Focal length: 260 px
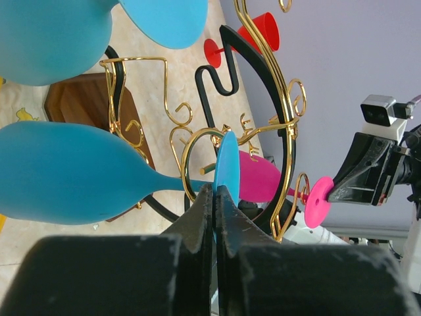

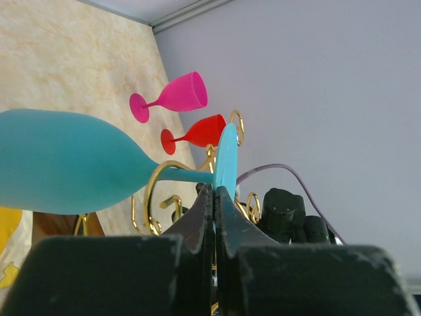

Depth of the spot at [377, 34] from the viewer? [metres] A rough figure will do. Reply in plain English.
0.66 m or so.
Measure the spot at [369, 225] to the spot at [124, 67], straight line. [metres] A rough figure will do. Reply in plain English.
~0.85 m
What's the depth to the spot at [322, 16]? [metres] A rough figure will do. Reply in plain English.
It's roughly 0.69 m from the lens.
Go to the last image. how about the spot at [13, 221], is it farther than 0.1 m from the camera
Yep
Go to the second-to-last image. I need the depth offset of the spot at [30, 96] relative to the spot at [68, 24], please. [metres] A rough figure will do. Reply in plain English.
0.13 m behind.
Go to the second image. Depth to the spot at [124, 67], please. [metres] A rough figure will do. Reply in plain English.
The spot at [124, 67] sits about 0.61 m away.
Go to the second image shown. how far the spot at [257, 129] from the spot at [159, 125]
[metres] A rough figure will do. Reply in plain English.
Around 0.31 m.
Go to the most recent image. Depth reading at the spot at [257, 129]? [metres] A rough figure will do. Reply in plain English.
Estimated at 0.83 m.
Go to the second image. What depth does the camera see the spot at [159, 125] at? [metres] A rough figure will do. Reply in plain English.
Roughly 0.70 m from the viewpoint.
